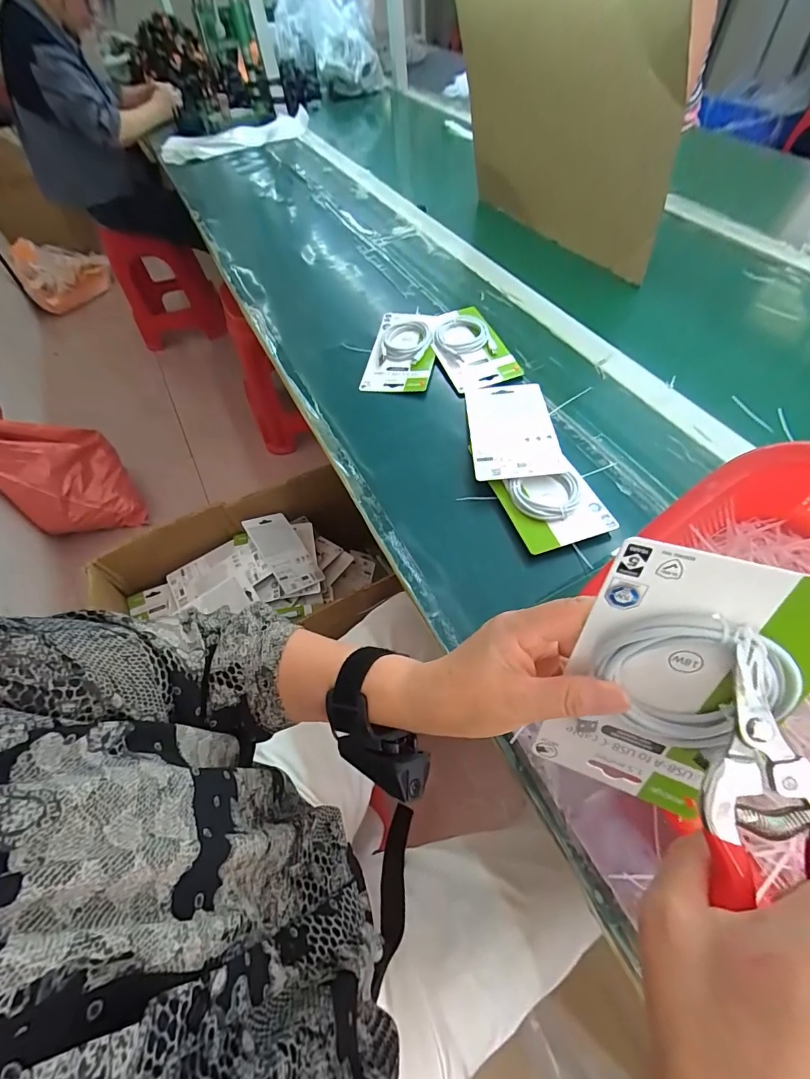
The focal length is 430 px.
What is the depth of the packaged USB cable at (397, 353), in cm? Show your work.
Edges: (397, 313), (397, 393)
Physical size ≈ 12.3 cm
Apparent size = 393 - 313 = 80 px
Distance = focal length · physical size / apparent size = 430 · 12.3 / 80 = 66.1 cm
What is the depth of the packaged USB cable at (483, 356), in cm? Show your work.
Edges: (449, 313), (492, 386)
Physical size ≈ 12.8 cm
Apparent size = √((492 - 449)² + (386 - 313)²) = 85 px
Distance = focal length · physical size / apparent size = 430 · 12.8 / 85 = 64.8 cm
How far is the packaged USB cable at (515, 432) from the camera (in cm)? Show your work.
Edges: (507, 385), (520, 478)
Physical size ≈ 11.9 cm
Apparent size = √((520 - 507)² + (478 - 385)²) = 94 px
Distance = focal length · physical size / apparent size = 430 · 11.9 / 94 = 54.4 cm
